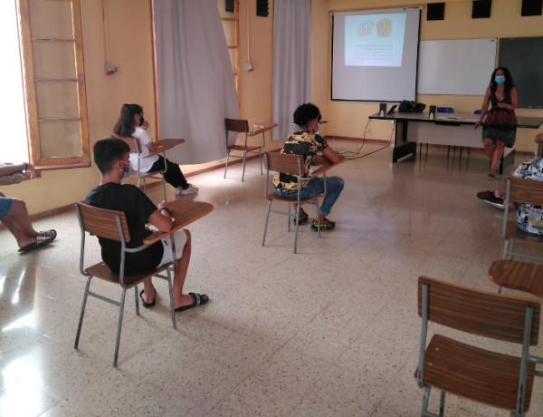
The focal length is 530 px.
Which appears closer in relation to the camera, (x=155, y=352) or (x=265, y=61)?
(x=155, y=352)

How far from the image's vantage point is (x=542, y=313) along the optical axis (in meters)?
3.30

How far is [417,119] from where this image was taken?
7.32 metres

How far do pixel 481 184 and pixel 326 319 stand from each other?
401 cm

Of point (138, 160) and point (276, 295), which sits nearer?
point (276, 295)

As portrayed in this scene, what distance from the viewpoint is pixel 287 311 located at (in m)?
3.22

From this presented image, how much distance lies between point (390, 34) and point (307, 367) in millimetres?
7593

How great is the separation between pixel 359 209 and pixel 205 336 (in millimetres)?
2799

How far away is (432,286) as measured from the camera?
5.76 feet

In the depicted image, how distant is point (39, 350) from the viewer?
2.81 metres

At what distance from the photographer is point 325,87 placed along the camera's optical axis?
9797 mm

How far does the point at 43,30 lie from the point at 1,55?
1.44ft

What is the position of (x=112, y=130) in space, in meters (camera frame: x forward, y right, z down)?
(5.71, -1.70, -0.84)

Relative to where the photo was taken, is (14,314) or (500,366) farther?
(14,314)

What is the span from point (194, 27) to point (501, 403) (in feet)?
18.4

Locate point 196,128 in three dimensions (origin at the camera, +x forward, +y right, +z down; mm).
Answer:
(6551, -918, -985)

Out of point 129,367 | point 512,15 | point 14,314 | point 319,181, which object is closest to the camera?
point 129,367

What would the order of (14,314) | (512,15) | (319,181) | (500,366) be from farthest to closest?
(512,15), (319,181), (14,314), (500,366)

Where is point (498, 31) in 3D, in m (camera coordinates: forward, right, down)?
(8.06, 3.43, -2.68)

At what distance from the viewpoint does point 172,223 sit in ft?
8.75

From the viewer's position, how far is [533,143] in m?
8.10

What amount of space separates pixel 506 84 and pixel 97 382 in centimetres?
570

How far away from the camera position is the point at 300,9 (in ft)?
27.8
